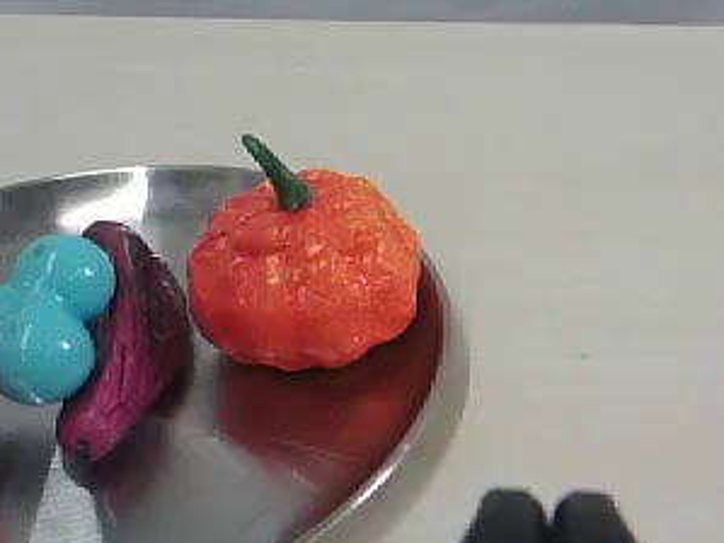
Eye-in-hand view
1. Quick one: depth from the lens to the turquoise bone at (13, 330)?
39.3 centimetres
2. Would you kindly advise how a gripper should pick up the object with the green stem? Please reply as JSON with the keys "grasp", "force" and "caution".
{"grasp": "around the sides of the rounded body", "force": "gentle", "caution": "avoid pulling on the stem or knocking the rim of the plate"}
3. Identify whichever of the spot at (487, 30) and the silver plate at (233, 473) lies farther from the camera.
The spot at (487, 30)
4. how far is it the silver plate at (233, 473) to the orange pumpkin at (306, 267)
7.2 centimetres
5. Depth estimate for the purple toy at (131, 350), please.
41.4 centimetres
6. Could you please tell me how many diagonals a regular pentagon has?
Five diagonals
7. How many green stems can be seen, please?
Just one
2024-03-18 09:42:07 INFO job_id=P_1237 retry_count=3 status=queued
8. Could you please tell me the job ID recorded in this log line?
The job ID is P_1237.
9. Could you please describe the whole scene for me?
A shiny metal plate rests on a pale surface, holding an orange pumpkin-like object with a green stem, a dark purple piece and a glossy turquoise object with rounded lobes. The plate runs out of view on the left, and two dark gripper tips show at the bottom edge.
